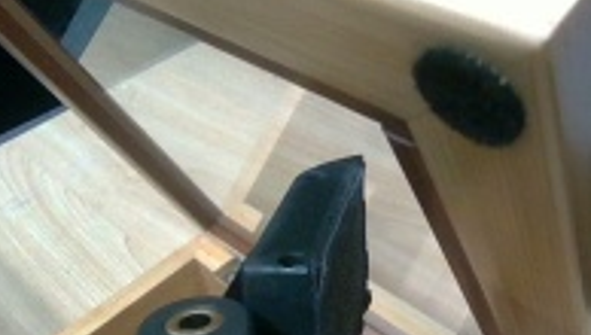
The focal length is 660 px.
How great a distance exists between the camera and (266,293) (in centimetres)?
7.3

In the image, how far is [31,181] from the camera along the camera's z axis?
540 mm

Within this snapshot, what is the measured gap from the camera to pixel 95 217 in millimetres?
494

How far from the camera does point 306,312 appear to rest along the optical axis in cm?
7.3

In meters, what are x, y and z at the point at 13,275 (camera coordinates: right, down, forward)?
(-0.176, 0.070, 0.466)

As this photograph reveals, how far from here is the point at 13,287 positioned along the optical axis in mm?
457

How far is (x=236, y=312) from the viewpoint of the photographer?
0.071 meters

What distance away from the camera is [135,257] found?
0.458 m

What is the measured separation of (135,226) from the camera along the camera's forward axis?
479mm

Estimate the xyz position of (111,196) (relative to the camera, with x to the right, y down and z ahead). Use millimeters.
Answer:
(-127, 21, 508)

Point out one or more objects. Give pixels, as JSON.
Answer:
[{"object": "black bumper", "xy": [470, 95]}, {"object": "rail", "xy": [546, 229]}]
